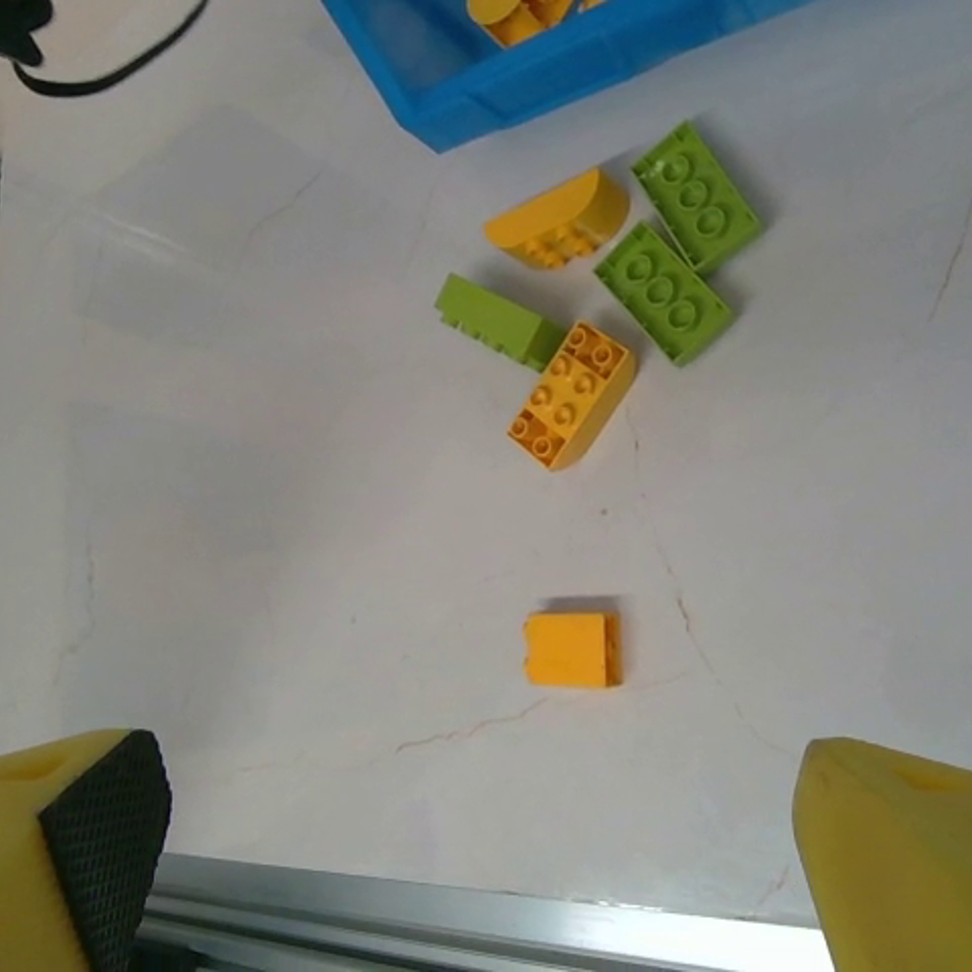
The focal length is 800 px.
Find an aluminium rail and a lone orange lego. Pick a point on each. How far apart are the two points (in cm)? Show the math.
Aluminium rail: at (430, 922), depth ≈ 39.1 cm
Lone orange lego: at (572, 649), depth ≈ 34.4 cm
Difference across the image ≈ 15.9 cm
Depth difference = 39.1 - 34.4 = 4.7 cm
Total distance = √(difference across the image² + depth difference²) = √(15.9² + 4.7²) = 16.6 cm
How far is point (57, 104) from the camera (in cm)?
76.5
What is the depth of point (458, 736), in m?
0.391
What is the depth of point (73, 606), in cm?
62.4
